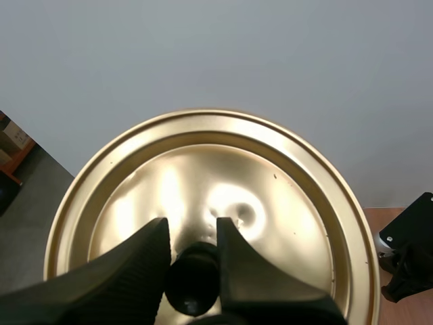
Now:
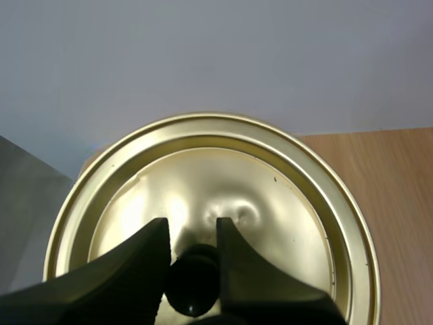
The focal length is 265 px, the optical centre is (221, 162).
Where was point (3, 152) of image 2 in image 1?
[53, 205]
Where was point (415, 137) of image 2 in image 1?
[385, 217]
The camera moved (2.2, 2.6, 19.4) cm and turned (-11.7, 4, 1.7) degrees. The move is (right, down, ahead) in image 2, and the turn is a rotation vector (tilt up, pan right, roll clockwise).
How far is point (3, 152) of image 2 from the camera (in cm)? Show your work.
In image 1: (53, 205)
Lens distortion: small
With the camera's turn undone = (53, 205) rotated by (11.7, -4, -1.7) degrees = (29, 157)
Disparity in x = 29 - 3 = 26 px
Pixels from centre = 29 - 221 = -192 px
Depth = (focal length * move right - pixels from centre * move ahead) / disparity = (265 * 2.2 - (-192) * 19.4) / 26 = (583 - (-3724.8)) / 26 = 4307.8 / 26 = 165.7 cm
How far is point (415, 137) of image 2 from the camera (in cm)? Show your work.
In image 1: (385, 217)
Lens distortion: small
With the camera's turn undone = (385, 217) rotated by (11.7, -4, -1.7) degrees = (358, 157)
Disparity in x = 358 - 415 = -57 px
Pixels from centre = 358 - 221 = 137 px
Depth = (focal length * move right - pixels from centre * move ahead) / disparity = (265 * 2.2 - 137 * 19.4) / (-57) = (583 - 2657.8) / (-57) = -2074.8 / (-57) = 36.4 cm
